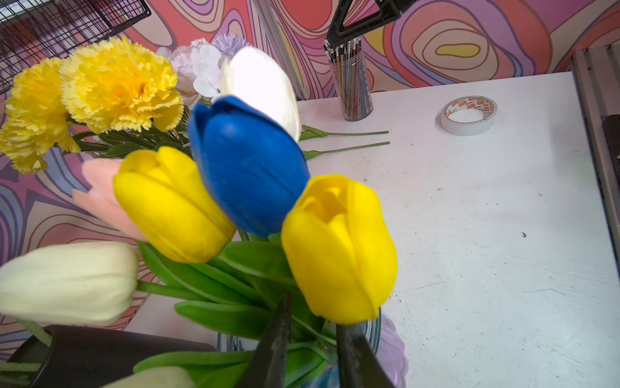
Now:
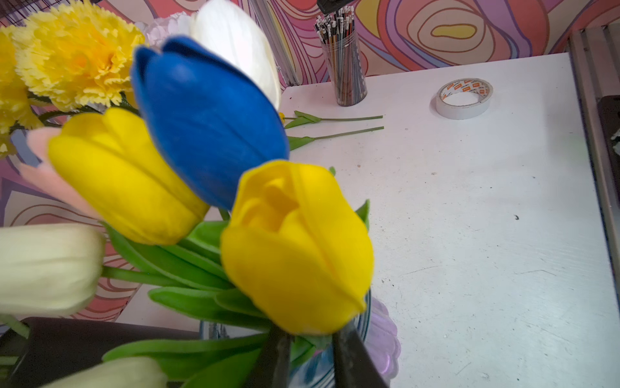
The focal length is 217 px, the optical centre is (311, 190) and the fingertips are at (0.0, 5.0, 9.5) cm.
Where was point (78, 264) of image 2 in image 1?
[119, 279]
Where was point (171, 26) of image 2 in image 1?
[193, 55]
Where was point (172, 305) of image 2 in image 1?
[194, 318]
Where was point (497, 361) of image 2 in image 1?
[507, 381]
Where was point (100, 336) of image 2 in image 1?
[116, 345]
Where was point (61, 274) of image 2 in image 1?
[105, 288]
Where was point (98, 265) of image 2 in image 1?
[135, 280]
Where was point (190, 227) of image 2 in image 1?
[221, 247]
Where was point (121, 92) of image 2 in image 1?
[151, 119]
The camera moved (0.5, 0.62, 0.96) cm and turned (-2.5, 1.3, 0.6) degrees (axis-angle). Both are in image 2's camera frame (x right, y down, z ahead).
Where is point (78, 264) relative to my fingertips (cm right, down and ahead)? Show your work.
Same point in image 1: (119, 279)
Lens distortion: small
Without the rotation = (119, 279) rotated by (2.5, -1.3, -0.6) degrees = (114, 272)
Disparity in x = 114 − 78 = 36 px
Pixels from centre = 114 − 311 = -197 px
Depth = (focal length × move right − pixels from centre × move ahead) / disparity = (217 × 0.5 − (-197) × 0.96) / 36 = (108.5 − (-189.12)) / 36 = 297.62 / 36 = 8.3 cm
Right of the camera ≈ -9.0 cm
Down from the camera ≈ 2.6 cm
Offset = (right, down, depth) − fingertips = (-9.0, 2.6, 8.3) − (0.0, 5.0, 9.5) = (-9.0, -2.4, -1.2) cm
Between the fingers? no
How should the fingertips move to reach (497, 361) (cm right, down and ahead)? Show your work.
Same point in image 1: (507, 381)
Lens distortion: small
Without the rotation = (507, 381) rotated by (2.5, -1.3, -0.6) degrees = (493, 359)
Disparity in x = 493 − 497 = -4 px, too small to triangulate
Depth ≈ 22.4 cm
Right of the camera ≈ 19.3 cm
Down from the camera ≈ 16.6 cm
Offset = (right, down, depth) − fingertips = (19.3, 16.6, 22.4) − (0.0, 5.0, 9.5) = (19.3, 11.6, 12.9) cm
Between the fingers? no
